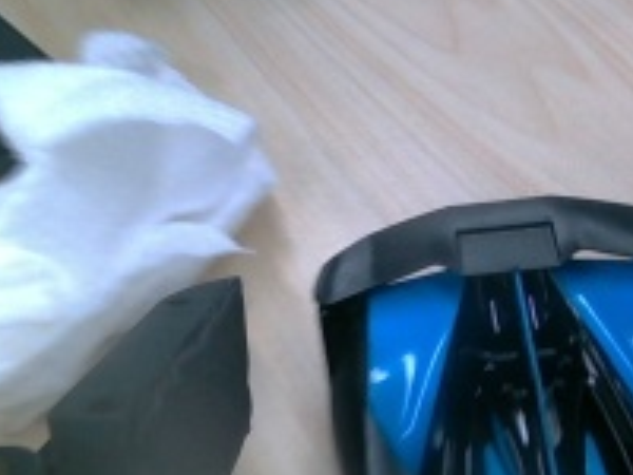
[request] between the blue-and-black toy car at column 542, row 422 and the surface at column 194, row 96 which is further from camera
[reply] The surface at column 194, row 96 is more distant.
[request] So how far is the surface at column 194, row 96 from the blue-and-black toy car at column 542, row 422?
[reply] Estimated: 10 centimeters.
[request] Judging from the image, how far is the surface at column 257, row 296 from the surface at column 191, row 432?
[reply] It comes to 8 centimeters.
[request] Tell me the distance from the camera to the surface at column 257, row 296.
[reply] It's 16 centimeters away.
[request] Work out how far the surface at column 539, row 153 is from the camera's viewpoint.
[reply] Its depth is about 17 centimeters.
[request] Could you figure out which of the surface at column 432, row 283 and the surface at column 191, row 432 is farther away?
[reply] The surface at column 432, row 283, it's more distant.
[request] Tell me how far into the scene the surface at column 587, row 406 sits, measured from the camera.
[reply] The depth is 10 centimeters.
